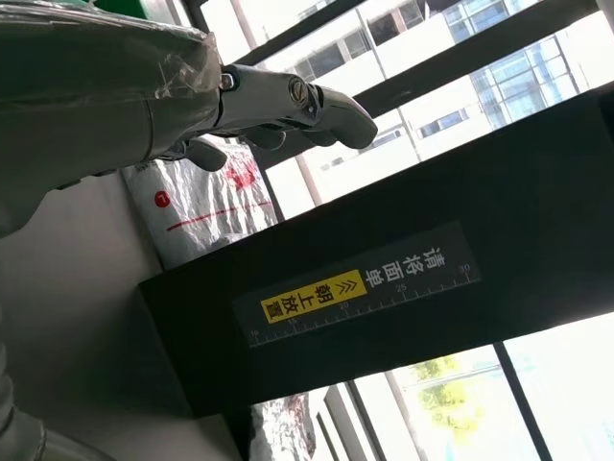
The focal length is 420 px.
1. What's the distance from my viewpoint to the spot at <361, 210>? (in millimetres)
about 347 millimetres
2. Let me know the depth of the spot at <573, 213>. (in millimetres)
about 308 millimetres
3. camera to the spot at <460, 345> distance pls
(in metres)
about 0.34 metres
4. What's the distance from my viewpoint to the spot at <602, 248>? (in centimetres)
about 31 centimetres
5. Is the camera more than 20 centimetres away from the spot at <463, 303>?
yes
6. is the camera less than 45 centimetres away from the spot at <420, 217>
yes
